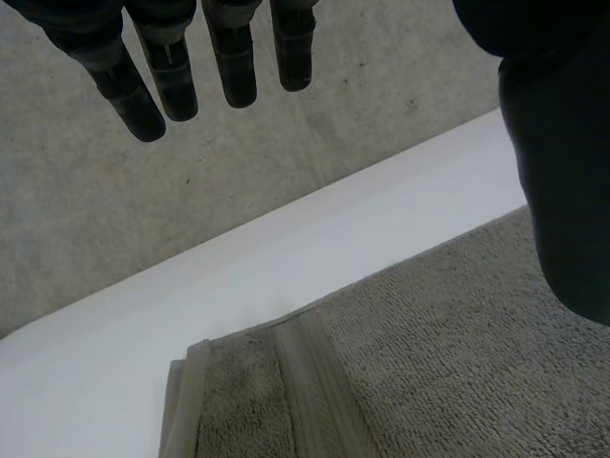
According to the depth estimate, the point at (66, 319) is 0.536 m from the camera.
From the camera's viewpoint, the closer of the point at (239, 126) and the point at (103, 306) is the point at (103, 306).
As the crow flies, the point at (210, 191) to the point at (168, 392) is 0.412 m.
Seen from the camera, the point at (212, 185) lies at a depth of 0.638 m.
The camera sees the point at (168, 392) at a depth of 0.271 m.
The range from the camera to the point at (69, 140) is 0.562 m.
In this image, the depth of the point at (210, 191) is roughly 0.639 m.
